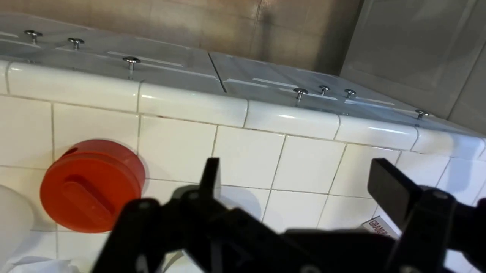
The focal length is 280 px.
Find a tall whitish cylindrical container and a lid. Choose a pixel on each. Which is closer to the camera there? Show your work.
Tall whitish cylindrical container: at (16, 209), depth ≈ 39.2 cm
Lid: at (90, 185), depth ≈ 35.4 cm
Depths: 35.4 < 39.2
Answer: lid
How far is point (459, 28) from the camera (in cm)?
74.3
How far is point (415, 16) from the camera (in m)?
0.91
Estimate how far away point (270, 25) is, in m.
1.28
